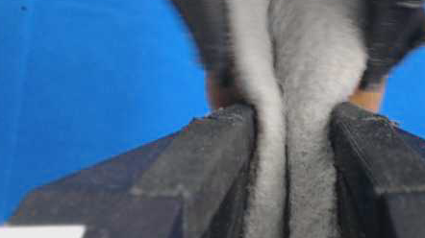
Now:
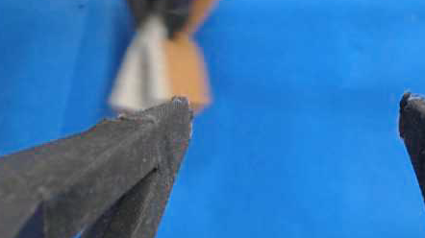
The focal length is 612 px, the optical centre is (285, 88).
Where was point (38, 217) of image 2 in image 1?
on the gripper
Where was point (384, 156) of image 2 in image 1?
hidden
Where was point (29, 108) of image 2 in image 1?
out of view
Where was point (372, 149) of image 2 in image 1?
hidden
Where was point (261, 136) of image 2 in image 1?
hidden
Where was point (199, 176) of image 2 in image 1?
hidden
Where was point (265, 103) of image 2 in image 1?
hidden
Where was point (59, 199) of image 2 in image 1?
on the gripper
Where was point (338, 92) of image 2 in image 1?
hidden
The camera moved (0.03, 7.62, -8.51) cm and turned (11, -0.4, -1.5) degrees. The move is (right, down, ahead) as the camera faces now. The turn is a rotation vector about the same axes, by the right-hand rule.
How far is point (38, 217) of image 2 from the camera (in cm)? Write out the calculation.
Match in image 1: it moves with the camera, so can't triangulate
Estimated depth ≈ 9.1 cm
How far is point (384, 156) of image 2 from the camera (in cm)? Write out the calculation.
Match in image 1: hidden, so can't triangulate
Estimated depth ≈ 36.3 cm
